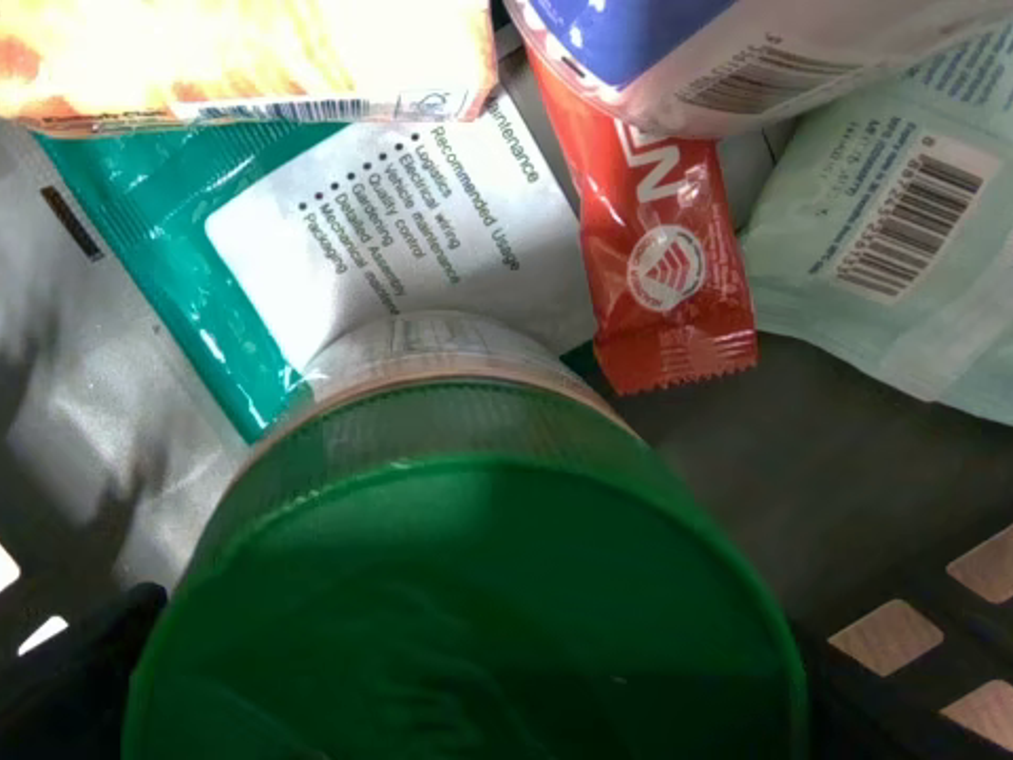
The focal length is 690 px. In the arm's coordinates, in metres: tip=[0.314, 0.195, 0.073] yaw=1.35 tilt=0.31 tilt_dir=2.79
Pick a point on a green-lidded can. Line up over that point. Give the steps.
Green-lidded can: pixel (469, 592)
Going straight down, the gripper lands at: (422, 622)
Error right in the image ~ 0.003 m
Error up in the image ~ 0.019 m
Image right, in the arm's axes = (cos(yaw), sin(yaw)) = (cos(1.35), sin(1.35)) = (0.219, 0.976)
Image up, in the arm's axes = (-sin(yaw), cos(yaw)) = (-0.976, 0.219)
Move = error right * image right + error up * image up = 0.003 * (0.219, 0.976) + 0.019 * (-0.976, 0.219) = (-0.018, 0.007) m
Target = tip + move = (0.314, 0.195) + (-0.018, 0.007) = (0.296, 0.202) m
Length of the move = sqrt((-0.018)**2 + 0.007**2) = 0.019 m
Lined up already (within 0.02 m)? 0.019 < 0.02, so yes
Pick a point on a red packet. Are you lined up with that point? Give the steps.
Red packet: pixel (657, 229)
Going straight down, the gripper lands at: (422, 622)
Error right in the image ~ 0.042 m
Error up in the image ~ 0.056 m
Image right, in the arm's axes = (cos(yaw), sin(yaw)) = (cos(1.35), sin(1.35)) = (0.219, 0.976)
Image up, in the arm's axes = (-sin(yaw), cos(yaw)) = (-0.976, 0.219)
Move = error right * image right + error up * image up = 0.042 * (0.219, 0.976) + 0.056 * (-0.976, 0.219) = (-0.045, 0.053) m
Target = tip + move = (0.314, 0.195) + (-0.045, 0.053) = (0.269, 0.248) m
Length of the move = sqrt((-0.045)**2 + 0.053**2) = 0.070 m
Lined up (within 0.02 m)? 0.070 >= 0.02, so no
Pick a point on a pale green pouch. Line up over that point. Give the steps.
Pale green pouch: pixel (923, 233)
Going straight down, the gripper lands at: (422, 622)
Error right in the image ~ 0.090 m
Error up in the image ~ 0.056 m
Image right, in the arm's axes = (cos(yaw), sin(yaw)) = (cos(1.35), sin(1.35)) = (0.219, 0.976)
Image up, in the arm's axes = (-sin(yaw), cos(yaw)) = (-0.976, 0.219)
Move = error right * image right + error up * image up = 0.090 * (0.219, 0.976) + 0.056 * (-0.976, 0.219) = (-0.035, 0.100) m
Target = tip + move = (0.314, 0.195) + (-0.035, 0.100) = (0.279, 0.295) m
Length of the move = sqrt((-0.035)**2 + 0.100**2) = 0.106 m
Lined up already (within 0.02 m)? 0.106 >= 0.02, so no
